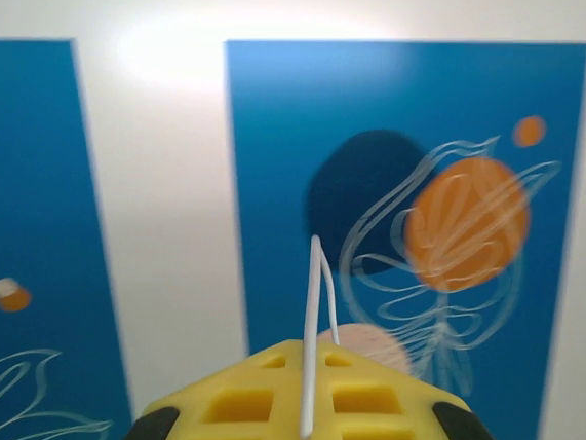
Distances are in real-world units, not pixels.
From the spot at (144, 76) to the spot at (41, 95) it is 8.4 centimetres.
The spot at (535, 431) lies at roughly 58.1 centimetres from the camera.
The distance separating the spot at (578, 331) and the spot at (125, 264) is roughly 58.8 centimetres.
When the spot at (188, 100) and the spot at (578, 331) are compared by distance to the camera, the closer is the spot at (188, 100).
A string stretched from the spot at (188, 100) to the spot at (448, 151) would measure 27.5 centimetres.
